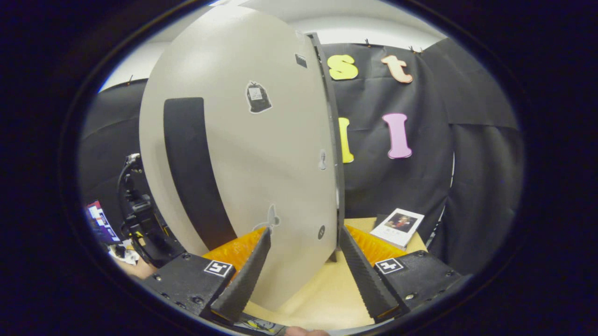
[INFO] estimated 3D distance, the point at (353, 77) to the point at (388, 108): 29.4 centimetres
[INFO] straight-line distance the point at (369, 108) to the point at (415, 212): 83.4 centimetres
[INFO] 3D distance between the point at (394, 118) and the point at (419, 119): 18.9 centimetres
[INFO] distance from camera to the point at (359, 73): 66.6 centimetres
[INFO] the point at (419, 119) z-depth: 63.3 centimetres
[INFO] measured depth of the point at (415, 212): 78.1 centimetres
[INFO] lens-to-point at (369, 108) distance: 71.9 centimetres
